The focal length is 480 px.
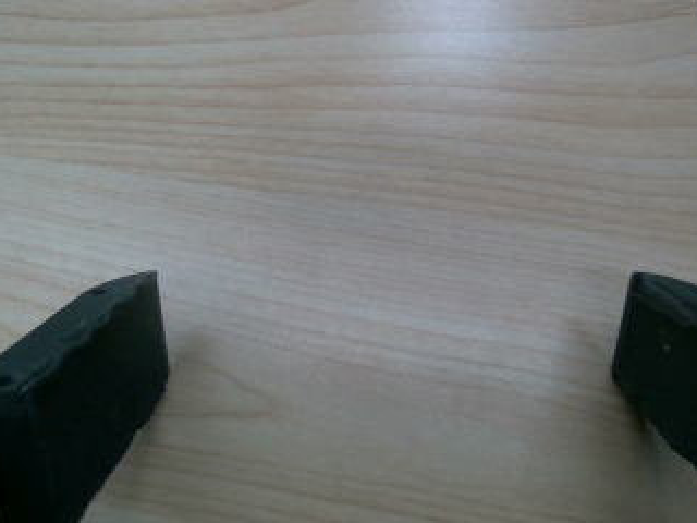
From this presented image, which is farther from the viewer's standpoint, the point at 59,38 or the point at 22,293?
the point at 59,38

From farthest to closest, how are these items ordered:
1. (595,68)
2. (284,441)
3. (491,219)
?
1. (595,68)
2. (491,219)
3. (284,441)

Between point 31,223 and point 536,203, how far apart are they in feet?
0.40

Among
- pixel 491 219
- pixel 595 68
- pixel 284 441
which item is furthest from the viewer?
pixel 595 68

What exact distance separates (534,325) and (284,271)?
0.06 m

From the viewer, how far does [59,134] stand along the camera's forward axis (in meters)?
0.12

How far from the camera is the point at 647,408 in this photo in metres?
0.08

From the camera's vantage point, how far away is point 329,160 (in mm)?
119

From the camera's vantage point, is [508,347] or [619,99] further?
[619,99]

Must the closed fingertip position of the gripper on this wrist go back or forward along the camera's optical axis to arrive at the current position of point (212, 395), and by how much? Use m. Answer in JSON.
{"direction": "back", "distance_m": 0.018}

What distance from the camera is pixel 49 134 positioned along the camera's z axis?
0.12 meters

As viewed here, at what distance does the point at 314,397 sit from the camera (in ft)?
0.31

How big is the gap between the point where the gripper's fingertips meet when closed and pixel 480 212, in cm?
2.9

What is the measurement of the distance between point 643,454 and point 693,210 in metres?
0.06

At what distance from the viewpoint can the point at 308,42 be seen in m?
0.14

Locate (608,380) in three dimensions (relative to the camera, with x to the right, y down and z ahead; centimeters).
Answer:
(5.3, 2.4, 9.5)

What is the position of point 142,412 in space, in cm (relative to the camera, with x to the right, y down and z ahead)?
(-3.4, 2.5, 7.8)

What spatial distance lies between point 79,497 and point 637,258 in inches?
4.55

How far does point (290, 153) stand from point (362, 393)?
6.2 cm

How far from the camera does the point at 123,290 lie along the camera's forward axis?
0.243ft

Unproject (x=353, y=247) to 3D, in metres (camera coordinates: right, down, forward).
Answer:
(0.001, -0.003, 0.109)

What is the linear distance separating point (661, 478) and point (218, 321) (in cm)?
9.1

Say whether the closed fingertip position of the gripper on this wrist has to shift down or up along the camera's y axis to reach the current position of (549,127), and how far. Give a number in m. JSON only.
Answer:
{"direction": "up", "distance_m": 0.042}

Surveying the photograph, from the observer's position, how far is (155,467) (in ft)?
0.29

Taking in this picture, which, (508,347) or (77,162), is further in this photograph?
(77,162)

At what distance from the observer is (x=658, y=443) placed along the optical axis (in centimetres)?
9.0

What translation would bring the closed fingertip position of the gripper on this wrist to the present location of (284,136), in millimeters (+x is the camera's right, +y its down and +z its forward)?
(-26, -39, 10)
